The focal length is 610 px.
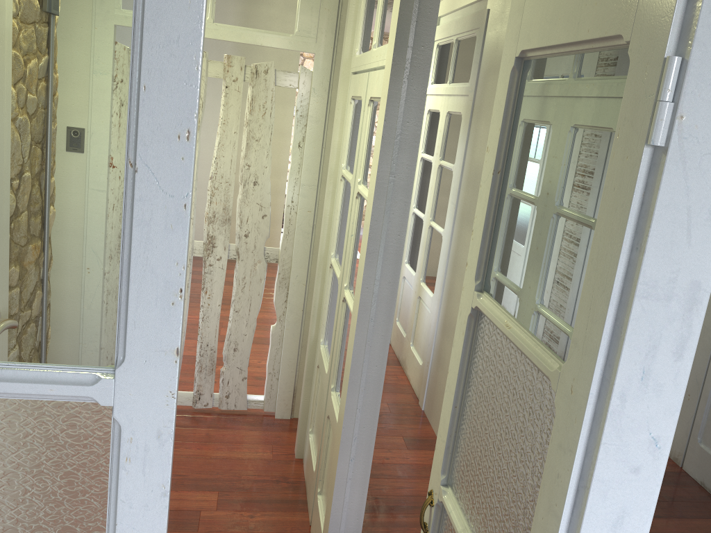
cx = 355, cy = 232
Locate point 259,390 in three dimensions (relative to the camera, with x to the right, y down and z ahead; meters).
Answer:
(-0.64, 1.06, 4.11)

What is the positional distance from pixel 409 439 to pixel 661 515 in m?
1.41

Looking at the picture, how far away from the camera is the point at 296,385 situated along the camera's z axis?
12.4 feet

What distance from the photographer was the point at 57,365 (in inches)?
26.8

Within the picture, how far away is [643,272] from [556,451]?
11.5 inches

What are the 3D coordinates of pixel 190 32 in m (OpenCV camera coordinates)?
(-0.16, -0.20, 0.61)

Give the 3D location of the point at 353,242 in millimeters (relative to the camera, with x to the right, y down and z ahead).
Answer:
(-10, 42, 2492)

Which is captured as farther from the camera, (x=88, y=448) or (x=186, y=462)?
(x=186, y=462)

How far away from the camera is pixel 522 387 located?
101 cm

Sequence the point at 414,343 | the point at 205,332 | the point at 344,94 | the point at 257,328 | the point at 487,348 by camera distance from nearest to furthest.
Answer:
1. the point at 487,348
2. the point at 344,94
3. the point at 205,332
4. the point at 414,343
5. the point at 257,328

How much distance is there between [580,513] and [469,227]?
2834 millimetres

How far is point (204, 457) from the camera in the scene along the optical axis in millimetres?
3296

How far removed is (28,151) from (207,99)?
6.38 m

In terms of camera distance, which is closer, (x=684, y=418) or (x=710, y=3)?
(x=710, y=3)

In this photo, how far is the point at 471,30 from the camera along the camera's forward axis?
12.8 feet

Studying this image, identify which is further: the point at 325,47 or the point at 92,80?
the point at 325,47

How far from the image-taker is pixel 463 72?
707 cm

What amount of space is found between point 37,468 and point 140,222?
1.05 ft

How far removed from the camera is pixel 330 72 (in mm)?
3371

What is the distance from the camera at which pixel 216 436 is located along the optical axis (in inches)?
138

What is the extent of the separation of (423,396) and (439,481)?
288 cm

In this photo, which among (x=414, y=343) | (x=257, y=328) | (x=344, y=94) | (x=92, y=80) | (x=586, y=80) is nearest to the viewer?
(x=92, y=80)

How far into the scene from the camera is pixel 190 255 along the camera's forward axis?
3.53 meters
